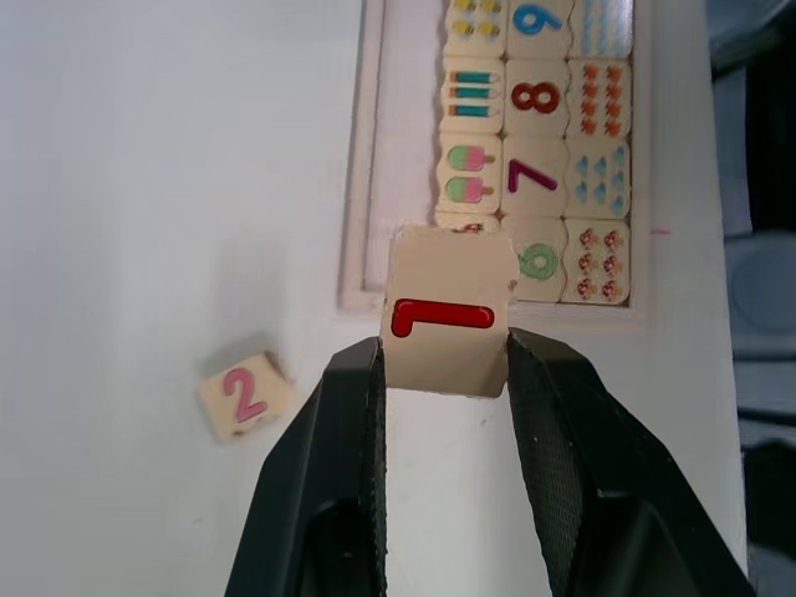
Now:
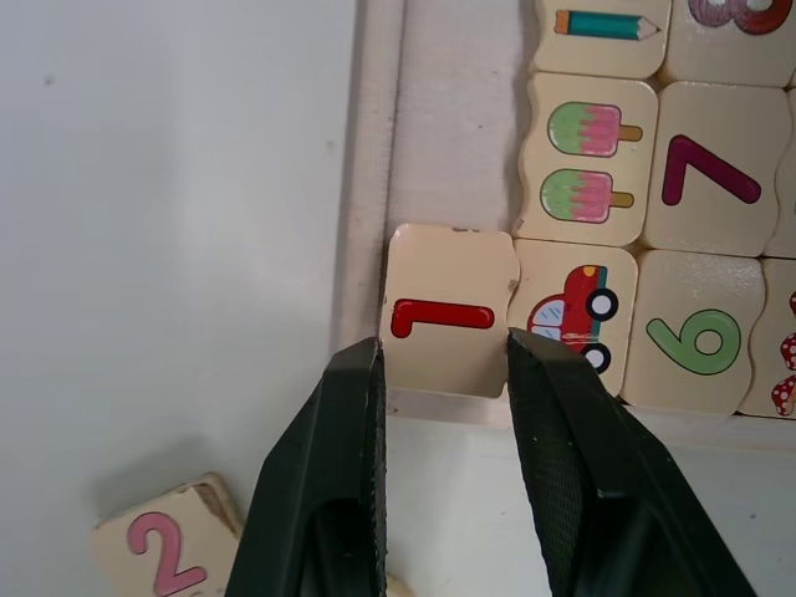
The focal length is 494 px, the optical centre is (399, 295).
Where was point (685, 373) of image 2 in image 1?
[530, 279]
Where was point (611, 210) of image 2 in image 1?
[482, 196]
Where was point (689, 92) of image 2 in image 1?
[516, 140]
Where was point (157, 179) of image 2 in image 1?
[251, 189]
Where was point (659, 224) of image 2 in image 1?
[508, 202]
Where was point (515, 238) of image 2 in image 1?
[435, 211]
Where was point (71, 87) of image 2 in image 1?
[210, 146]
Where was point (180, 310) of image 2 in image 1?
[260, 256]
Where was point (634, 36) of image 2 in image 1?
[487, 115]
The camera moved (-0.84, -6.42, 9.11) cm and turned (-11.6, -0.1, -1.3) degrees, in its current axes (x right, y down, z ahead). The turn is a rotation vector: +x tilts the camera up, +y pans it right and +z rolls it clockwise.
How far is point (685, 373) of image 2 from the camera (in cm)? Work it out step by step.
Same point in image 1: (530, 279)
Lens distortion: small
With the camera's turn undone = (530, 279) rotated by (11.6, 0.1, 1.3) degrees = (536, 180)
Shift in y = 180 − 373 = -193 px
Pixels from centre = 180 − 295 = -115 px
Depth = (focal length × move down − pixels from centre × move ahead) ÷ shift = (494 × (-6.42) − (-115) × 9.11) ÷ (-193) = (-3171.48 − (-1047.65)) ÷ (-193) = -2123.83 ÷ (-193) = 11.0 cm
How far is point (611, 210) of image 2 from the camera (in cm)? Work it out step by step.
Same point in image 1: (482, 196)
Lens distortion: small
With the camera's turn undone = (482, 196) rotated by (11.6, 0.1, 1.3) degrees = (492, 88)
Shift in y = 88 − 210 = -122 px
Pixels from centre = 88 − 295 = -207 px
Depth = (focal length × move down − pixels from centre × move ahead) ÷ shift = (494 × (-6.42) − (-207) × 9.11) ÷ (-122) = (-3171.48 − (-1885.77)) ÷ (-122) = -1285.71 ÷ (-122) = 10.5 cm
